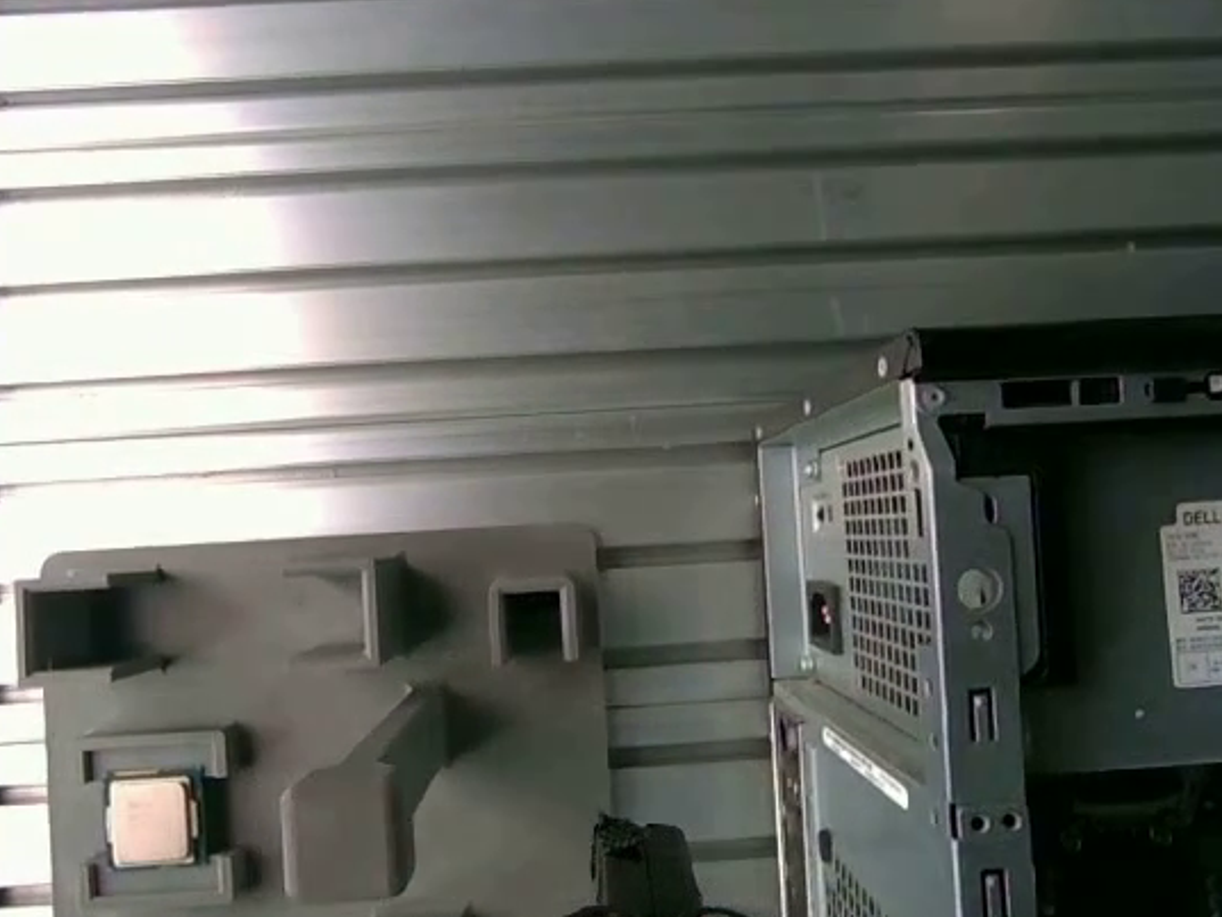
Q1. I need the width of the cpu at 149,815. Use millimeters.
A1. 34 millimeters.

